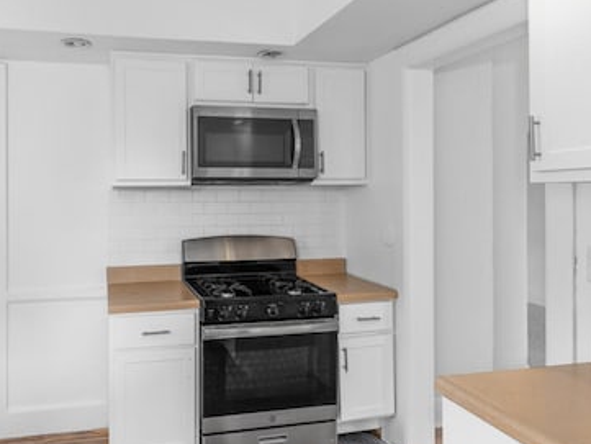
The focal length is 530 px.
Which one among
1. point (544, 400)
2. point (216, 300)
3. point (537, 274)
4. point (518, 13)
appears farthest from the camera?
point (537, 274)

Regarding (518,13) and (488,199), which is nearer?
(518,13)

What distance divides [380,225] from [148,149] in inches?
56.5

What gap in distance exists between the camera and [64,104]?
3008mm

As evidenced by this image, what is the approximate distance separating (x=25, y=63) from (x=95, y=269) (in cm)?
132

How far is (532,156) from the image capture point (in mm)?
1756

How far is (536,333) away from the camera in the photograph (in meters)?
2.77

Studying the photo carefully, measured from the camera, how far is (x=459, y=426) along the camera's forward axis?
1.62 meters

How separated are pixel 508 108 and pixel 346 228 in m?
1.21

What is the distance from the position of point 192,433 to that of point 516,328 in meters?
2.05

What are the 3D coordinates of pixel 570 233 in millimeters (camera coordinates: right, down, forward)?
(997, 34, 2184)

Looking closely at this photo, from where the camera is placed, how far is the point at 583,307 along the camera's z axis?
214cm

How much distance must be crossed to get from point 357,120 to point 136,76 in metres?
1.36

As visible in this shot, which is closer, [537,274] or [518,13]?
[518,13]

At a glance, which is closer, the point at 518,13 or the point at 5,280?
the point at 518,13

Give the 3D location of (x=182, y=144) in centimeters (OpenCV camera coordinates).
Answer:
(-64, -44, 293)

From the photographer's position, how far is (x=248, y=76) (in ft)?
9.89

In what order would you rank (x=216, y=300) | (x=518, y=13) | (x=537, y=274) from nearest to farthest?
(x=518, y=13) → (x=216, y=300) → (x=537, y=274)

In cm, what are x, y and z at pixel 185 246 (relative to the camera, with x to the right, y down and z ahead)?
(-68, 15, 322)

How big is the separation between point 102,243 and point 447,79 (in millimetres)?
2363

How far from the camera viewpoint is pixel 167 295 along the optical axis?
2820 millimetres

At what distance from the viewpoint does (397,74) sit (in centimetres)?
304

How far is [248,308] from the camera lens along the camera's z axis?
108 inches
